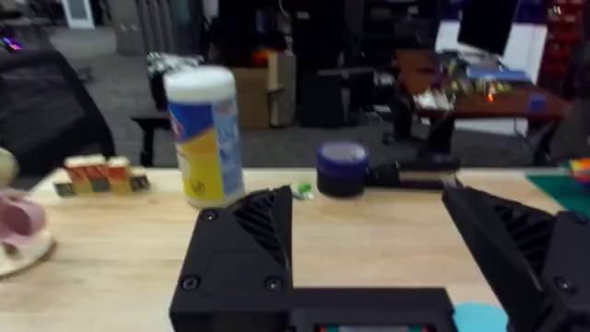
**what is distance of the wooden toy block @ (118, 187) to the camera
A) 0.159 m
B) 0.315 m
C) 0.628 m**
C)

